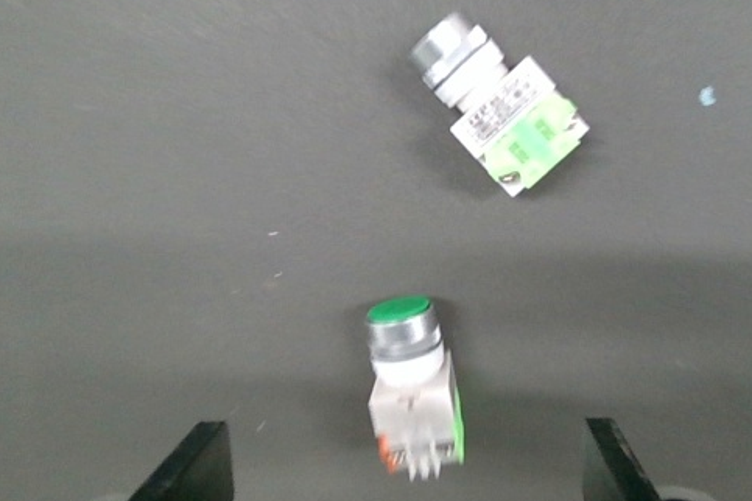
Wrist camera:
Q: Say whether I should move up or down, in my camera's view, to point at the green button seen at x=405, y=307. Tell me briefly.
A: Looks like up.
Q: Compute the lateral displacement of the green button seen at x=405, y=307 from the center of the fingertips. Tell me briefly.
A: It comes to 0.6cm to the left.
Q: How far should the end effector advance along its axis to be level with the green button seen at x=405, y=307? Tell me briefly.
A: I'd say 7.2cm.
